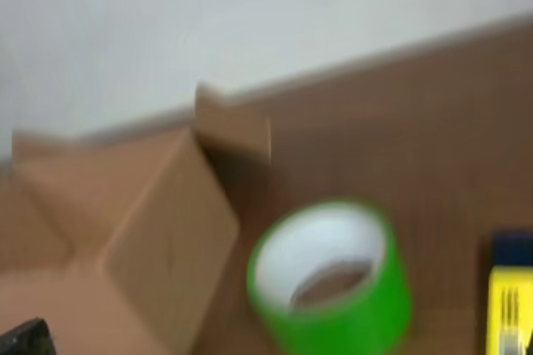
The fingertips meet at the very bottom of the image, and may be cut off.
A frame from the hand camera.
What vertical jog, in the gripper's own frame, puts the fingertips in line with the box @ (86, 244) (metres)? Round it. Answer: down 0.19 m
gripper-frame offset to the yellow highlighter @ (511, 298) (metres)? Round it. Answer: right 0.12 m, then down 0.10 m, then forward 0.13 m
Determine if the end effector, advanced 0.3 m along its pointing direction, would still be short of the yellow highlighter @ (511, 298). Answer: no
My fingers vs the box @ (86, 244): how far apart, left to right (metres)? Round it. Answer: left 0.20 m
